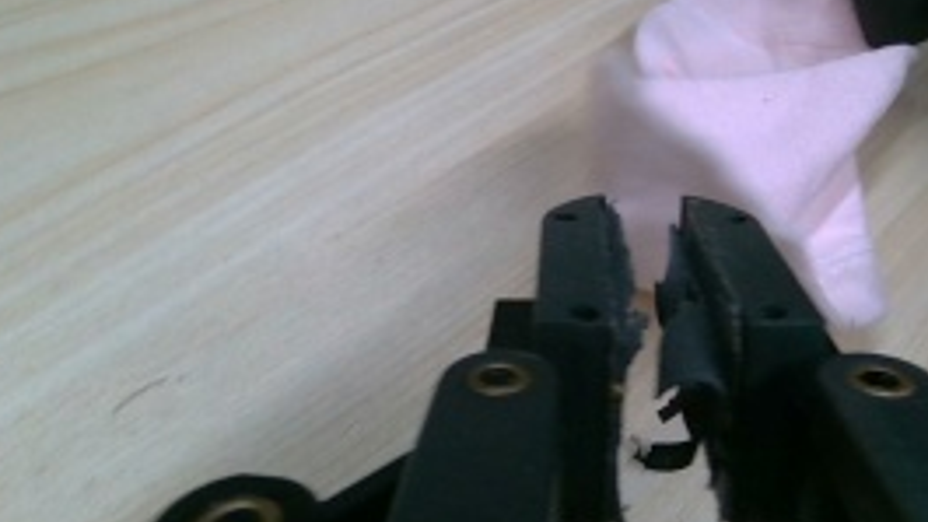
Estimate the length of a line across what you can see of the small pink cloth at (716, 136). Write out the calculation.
Physical size ≈ 6.2 cm
Edge pixels: (598, 123), (852, 151)
Size in pixels = √((852 − 598)² + (151 − 123)²) = 256 px
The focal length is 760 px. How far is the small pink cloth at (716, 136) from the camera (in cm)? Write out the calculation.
Distance = focal length × physical size ÷ size in pixels = 760 × 6.2 ÷ 256 = 18.4 cm
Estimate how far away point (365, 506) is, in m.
0.066
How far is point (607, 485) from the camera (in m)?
0.078
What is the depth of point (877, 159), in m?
0.216
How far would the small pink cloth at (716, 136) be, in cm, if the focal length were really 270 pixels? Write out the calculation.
Distance = focal length × physical size ÷ size in pixels = 270 × 6.2 ÷ 256 = 6.5 cm
